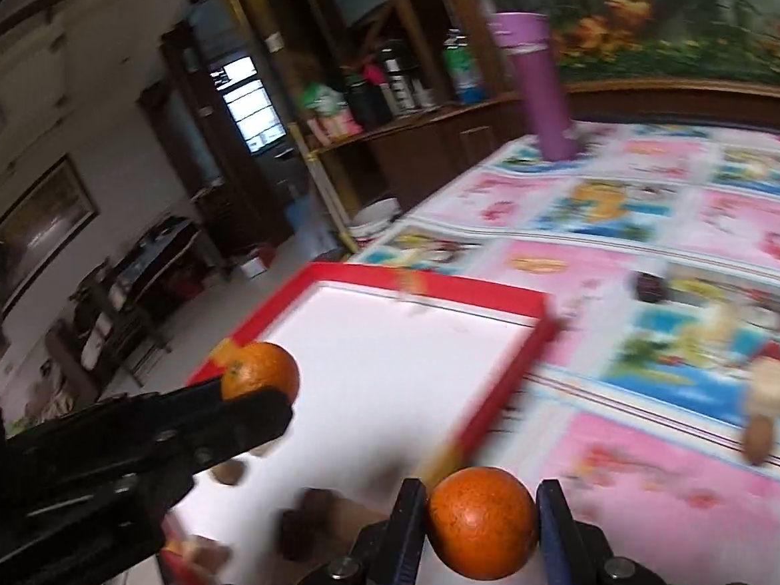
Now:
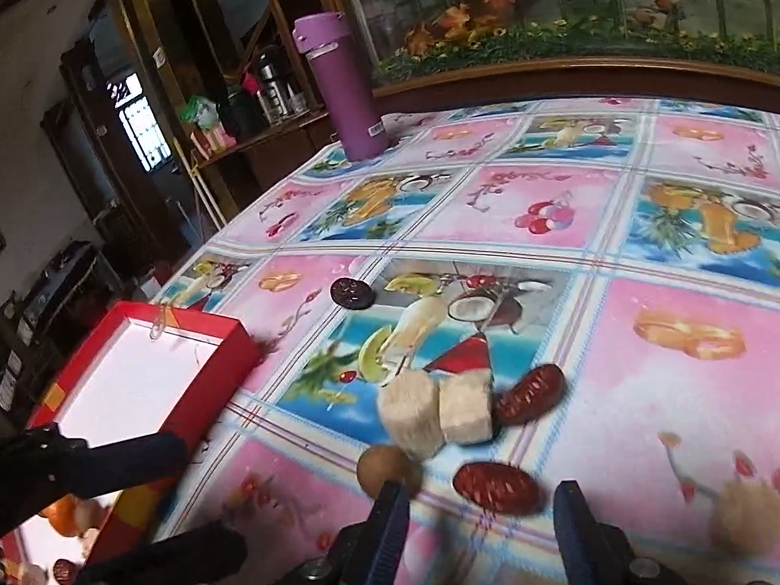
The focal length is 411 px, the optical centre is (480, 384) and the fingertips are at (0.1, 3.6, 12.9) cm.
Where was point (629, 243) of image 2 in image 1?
out of view
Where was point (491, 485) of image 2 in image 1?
out of view
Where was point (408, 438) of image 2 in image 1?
[774, 412]
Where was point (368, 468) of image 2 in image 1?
[757, 435]
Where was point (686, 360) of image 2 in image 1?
out of view
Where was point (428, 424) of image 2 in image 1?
out of view
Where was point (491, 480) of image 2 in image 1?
out of view
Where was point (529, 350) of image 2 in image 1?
out of view
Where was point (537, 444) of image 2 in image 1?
out of view
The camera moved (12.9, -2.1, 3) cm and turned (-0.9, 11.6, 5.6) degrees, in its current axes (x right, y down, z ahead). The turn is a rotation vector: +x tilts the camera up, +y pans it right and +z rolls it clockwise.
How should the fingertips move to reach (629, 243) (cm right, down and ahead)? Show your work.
In image 1: out of view, so can't triangulate
Depth by eye ≈ 22.2 cm
Right of the camera ≈ 8.9 cm
Down from the camera ≈ -8.3 cm
Offset = (right, down, depth) − fingertips = (8.9, -8.3, 22.2) − (0.1, 3.6, 12.9) = (8.8, -11.9, 9.3) cm
Is that point where the fingertips would close? no
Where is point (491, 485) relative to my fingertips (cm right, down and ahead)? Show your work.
In image 1: out of view, so can't triangulate
Depth by eye ≈ 13.0 cm
Right of the camera = (x − centre x) × depth ÷ focal length = (491 − 480) × 13.0 ÷ 411 = 0.3 cm
Down from the camera = (y − centre y) × depth ÷ focal length = (485 − 384) × 13.0 ÷ 411 = 3.2 cm
Offset = (right, down, depth) − fingertips = (0.3, 3.2, 13.0) − (0.1, 3.6, 12.9) = (0.2, -0.4, 0.1) cm
Is that point where the fingertips would close? yes
